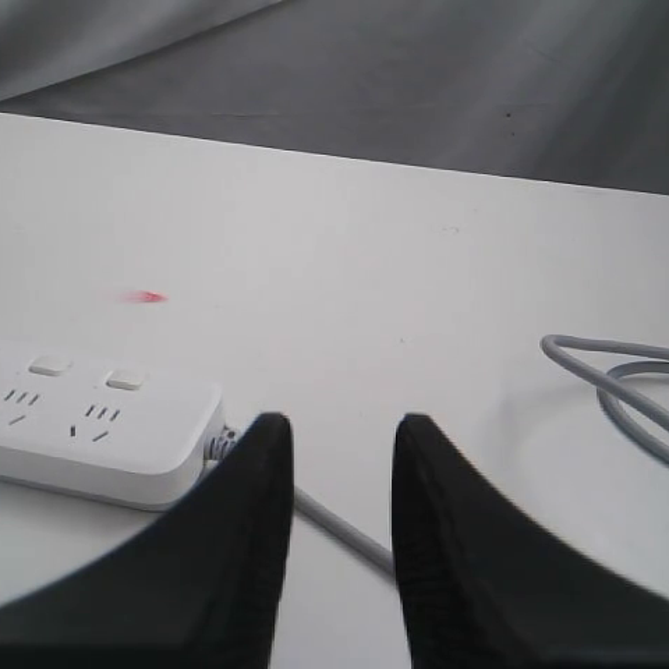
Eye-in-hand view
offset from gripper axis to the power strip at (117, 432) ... 98 mm to the left and 90 mm down.
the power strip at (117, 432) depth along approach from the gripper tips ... 173 mm.
